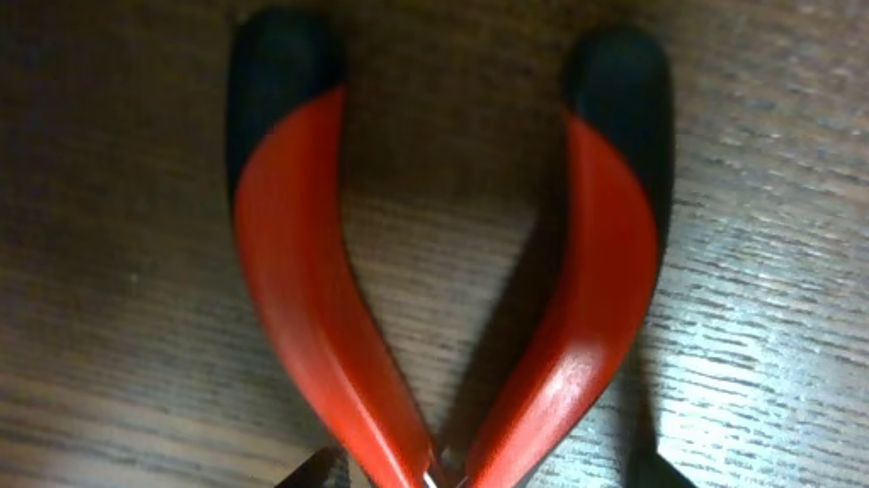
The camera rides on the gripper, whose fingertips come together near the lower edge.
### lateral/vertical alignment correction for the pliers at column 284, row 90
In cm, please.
2.2 cm to the left / 6.4 cm up.

